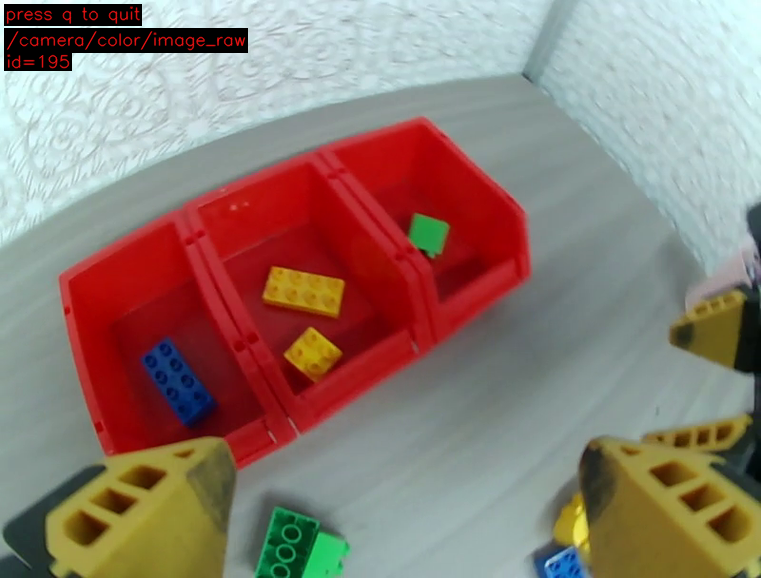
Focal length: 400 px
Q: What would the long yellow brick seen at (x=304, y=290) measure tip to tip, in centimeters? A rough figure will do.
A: 6cm
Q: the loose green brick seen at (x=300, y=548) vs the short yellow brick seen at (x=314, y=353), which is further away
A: the short yellow brick
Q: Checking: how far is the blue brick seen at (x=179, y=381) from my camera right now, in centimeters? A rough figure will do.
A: 25cm
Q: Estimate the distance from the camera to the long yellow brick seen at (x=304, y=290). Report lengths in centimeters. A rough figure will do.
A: 32cm
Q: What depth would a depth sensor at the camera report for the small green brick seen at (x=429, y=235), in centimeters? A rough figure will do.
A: 36cm
